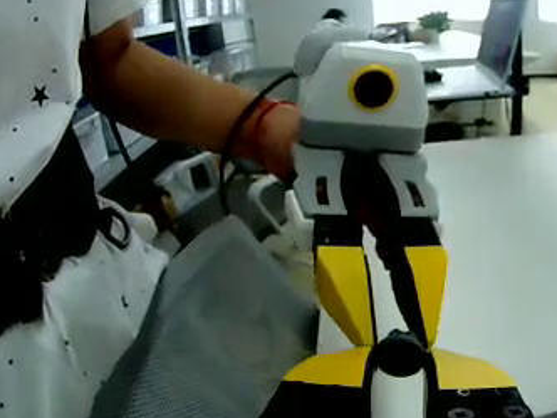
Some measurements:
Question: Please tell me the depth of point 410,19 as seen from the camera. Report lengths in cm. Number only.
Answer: 374.5

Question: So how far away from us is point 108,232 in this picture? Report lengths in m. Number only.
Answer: 0.260

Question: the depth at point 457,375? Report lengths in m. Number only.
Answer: 0.081

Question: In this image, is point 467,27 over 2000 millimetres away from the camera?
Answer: yes

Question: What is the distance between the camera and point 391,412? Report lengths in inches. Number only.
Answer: 11.2

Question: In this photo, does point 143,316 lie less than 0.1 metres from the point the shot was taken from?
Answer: no

